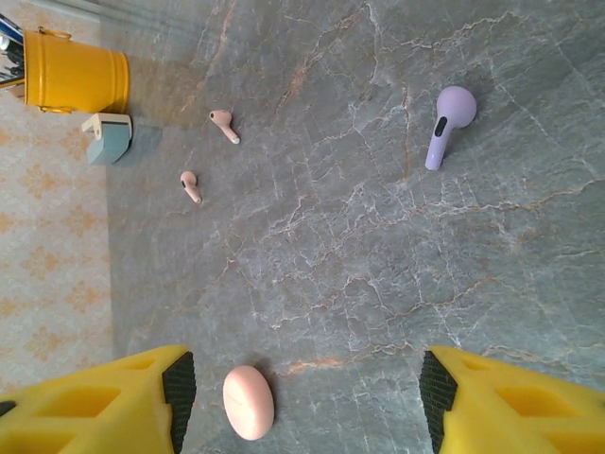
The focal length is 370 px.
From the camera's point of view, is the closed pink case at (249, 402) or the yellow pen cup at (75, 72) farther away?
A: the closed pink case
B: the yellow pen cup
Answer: B
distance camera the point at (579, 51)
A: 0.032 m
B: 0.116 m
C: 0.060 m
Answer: B
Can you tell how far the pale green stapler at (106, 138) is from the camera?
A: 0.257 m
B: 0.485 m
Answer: B
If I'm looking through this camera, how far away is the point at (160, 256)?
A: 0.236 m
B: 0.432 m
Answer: B
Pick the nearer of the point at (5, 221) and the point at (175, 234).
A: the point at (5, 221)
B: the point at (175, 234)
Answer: B
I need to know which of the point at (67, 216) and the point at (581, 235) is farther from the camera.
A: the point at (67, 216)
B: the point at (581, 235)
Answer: A
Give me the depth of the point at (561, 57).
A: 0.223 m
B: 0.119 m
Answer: B
